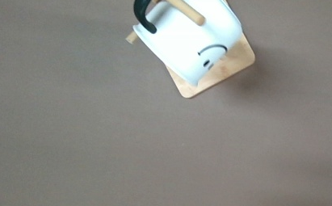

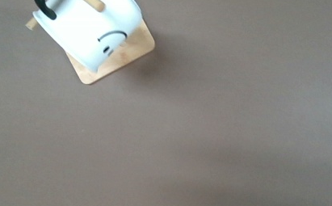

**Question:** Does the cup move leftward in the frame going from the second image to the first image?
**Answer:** No

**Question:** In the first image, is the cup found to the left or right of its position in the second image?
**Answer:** Right

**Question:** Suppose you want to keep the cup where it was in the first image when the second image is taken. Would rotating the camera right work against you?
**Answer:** Yes

